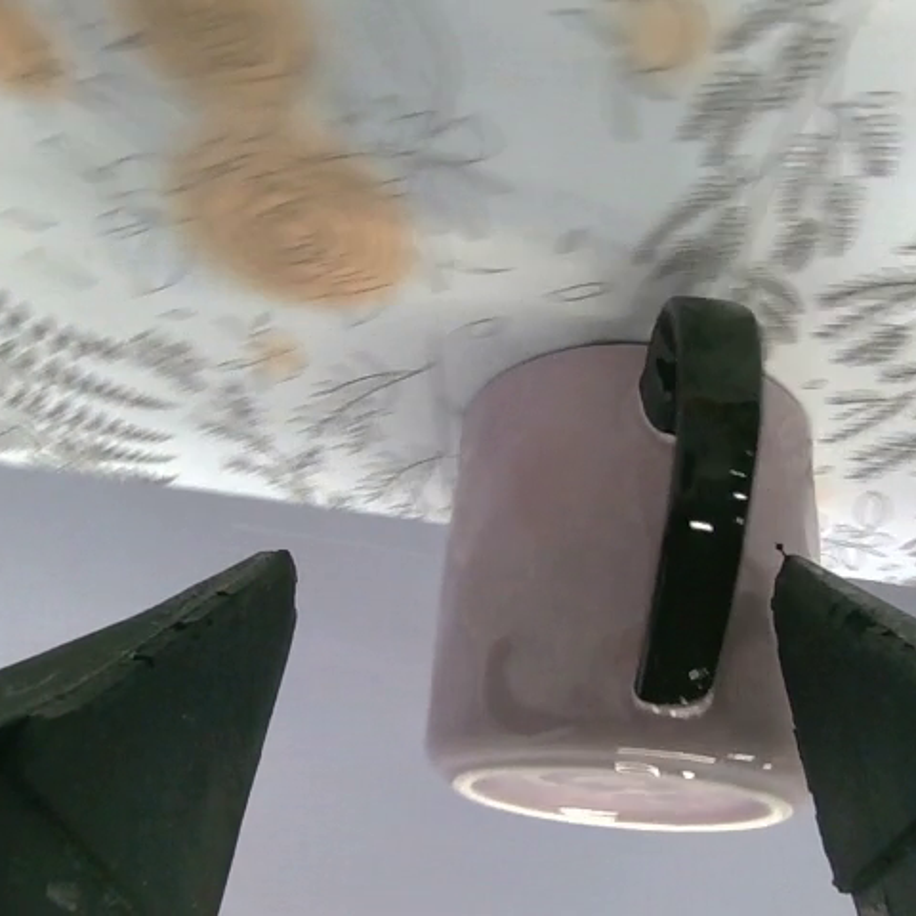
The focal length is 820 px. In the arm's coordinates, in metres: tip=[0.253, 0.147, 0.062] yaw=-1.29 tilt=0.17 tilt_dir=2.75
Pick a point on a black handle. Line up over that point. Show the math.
Black handle: pixel (703, 361)
Spot straight below the gripper: (543, 466)
Offset right in the picture: about 0.024 m
Offset up in the picture: about 0.038 m
Picture right, in the arm's axes = (cos(yaw), sin(yaw)) = (cos(-1.29), sin(-1.29)) = (0.277, -0.961)
Picture up, in the arm's axes = (-sin(yaw), cos(yaw)) = (0.961, 0.277)
Move = offset right * picture right + offset up * picture up = 0.024 * (0.277, -0.961) + 0.038 * (0.961, 0.277) = (0.043, -0.013) m
Goal = tip + move = (0.253, 0.147) + (0.043, -0.013) = (0.296, 0.134) m
Distance to move = sqrt(0.043^2 + (-0.013)^2) = 0.045 m
Lined up before the move (within 0.02 m)? 0.045 >= 0.02, so no
